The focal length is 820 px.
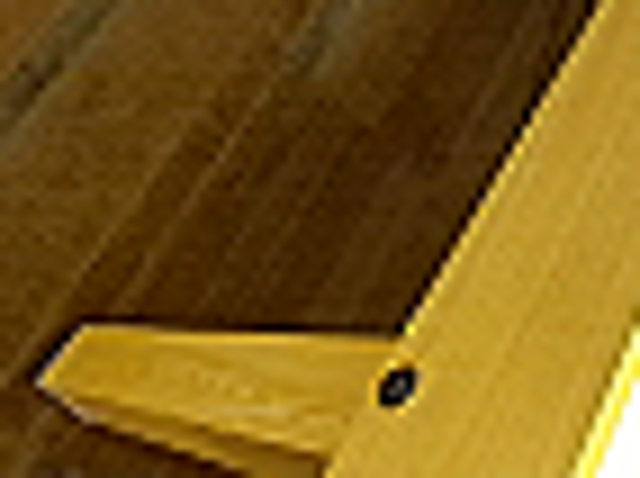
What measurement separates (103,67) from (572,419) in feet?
2.851

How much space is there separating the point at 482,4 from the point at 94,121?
27.49 inches

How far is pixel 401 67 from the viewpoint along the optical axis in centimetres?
126.6

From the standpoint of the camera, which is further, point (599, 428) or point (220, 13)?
point (220, 13)

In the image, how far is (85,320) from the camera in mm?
994

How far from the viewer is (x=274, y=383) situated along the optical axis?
1.699 feet

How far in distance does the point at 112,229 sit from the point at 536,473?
802 mm

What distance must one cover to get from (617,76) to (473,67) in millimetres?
917

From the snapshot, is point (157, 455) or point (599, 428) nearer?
point (599, 428)

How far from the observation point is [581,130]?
0.438 metres

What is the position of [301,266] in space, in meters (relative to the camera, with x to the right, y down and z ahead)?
(-0.024, 0.037, 1.146)

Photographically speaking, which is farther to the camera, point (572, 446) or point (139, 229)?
point (139, 229)

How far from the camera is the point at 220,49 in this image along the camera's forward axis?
3.678 ft

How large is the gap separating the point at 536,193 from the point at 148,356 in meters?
0.403

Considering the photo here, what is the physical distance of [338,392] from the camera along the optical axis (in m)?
0.457

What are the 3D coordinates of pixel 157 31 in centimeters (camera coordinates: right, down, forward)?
(-21.2, -27.3, 107.8)

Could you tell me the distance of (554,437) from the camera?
303 millimetres

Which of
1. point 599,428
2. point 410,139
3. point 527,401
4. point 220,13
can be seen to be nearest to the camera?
point 599,428

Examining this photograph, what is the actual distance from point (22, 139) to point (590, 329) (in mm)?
812

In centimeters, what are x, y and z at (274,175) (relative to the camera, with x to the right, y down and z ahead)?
(-6.1, -8.8, 114.0)

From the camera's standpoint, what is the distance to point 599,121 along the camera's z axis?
431mm

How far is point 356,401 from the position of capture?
0.437m

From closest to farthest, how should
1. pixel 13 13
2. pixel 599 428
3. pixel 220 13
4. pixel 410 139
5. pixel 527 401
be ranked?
pixel 599 428 < pixel 527 401 < pixel 13 13 < pixel 220 13 < pixel 410 139
